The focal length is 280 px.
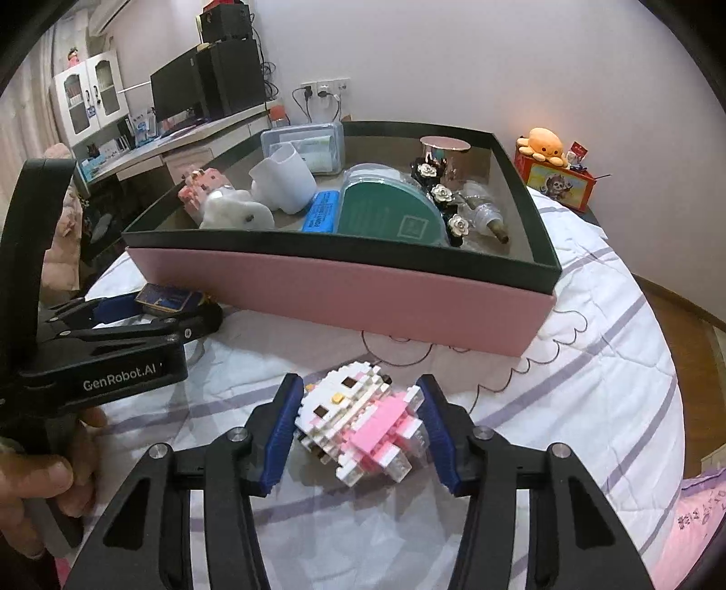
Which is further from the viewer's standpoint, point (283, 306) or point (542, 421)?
point (283, 306)

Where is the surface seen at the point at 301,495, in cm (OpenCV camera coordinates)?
(-2.4, 7.7, 9.7)

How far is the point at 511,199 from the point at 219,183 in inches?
9.65

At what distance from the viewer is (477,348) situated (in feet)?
0.44

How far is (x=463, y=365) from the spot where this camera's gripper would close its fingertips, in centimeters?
5.3

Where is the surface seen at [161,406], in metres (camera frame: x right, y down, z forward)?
(-0.112, 0.054, 0.124)

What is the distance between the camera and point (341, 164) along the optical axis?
0.28m

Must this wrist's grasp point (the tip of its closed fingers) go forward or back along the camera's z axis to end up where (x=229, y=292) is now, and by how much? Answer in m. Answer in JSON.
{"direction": "forward", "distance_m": 0.031}

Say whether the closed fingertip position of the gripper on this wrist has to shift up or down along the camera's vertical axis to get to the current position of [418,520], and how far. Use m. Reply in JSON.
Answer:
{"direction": "down", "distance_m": 0.046}

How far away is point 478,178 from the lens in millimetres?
261

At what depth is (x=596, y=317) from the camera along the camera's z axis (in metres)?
0.14

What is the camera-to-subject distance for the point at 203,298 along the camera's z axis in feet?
0.50

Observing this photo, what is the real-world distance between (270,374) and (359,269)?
7.1cm

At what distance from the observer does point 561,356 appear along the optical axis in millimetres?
126

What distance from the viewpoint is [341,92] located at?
977mm

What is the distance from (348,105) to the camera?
40.18 inches

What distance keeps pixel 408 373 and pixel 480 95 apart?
4.058 feet

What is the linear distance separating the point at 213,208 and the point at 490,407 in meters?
0.20

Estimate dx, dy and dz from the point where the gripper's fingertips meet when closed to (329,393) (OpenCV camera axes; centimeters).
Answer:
(-1.2, -0.6, -2.9)

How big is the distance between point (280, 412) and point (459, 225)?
16.1 centimetres

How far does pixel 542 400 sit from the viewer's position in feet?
0.37

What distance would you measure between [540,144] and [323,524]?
3.788ft

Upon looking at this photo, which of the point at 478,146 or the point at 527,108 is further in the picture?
the point at 527,108

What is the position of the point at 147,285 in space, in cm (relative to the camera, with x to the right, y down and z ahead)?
(-16.3, -2.0, 17.1)

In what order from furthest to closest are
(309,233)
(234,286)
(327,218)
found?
(327,218)
(234,286)
(309,233)

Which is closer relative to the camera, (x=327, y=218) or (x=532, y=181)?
(x=327, y=218)

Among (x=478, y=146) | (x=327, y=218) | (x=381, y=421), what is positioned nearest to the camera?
(x=381, y=421)
